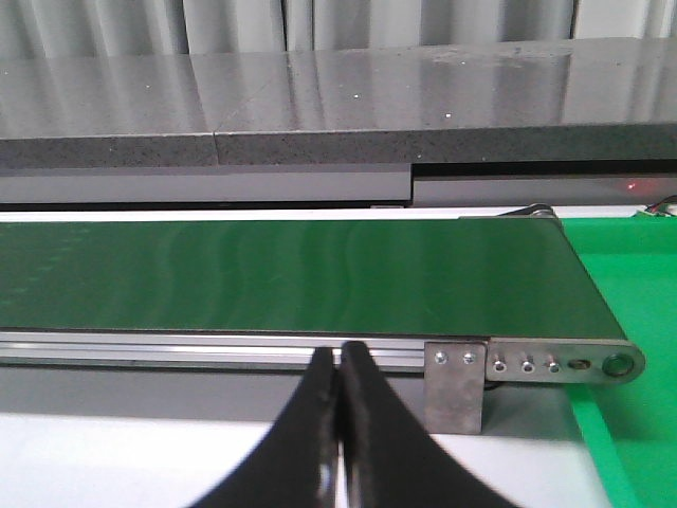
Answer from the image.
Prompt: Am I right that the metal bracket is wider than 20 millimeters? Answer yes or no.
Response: yes

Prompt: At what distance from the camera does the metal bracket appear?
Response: 292 millimeters

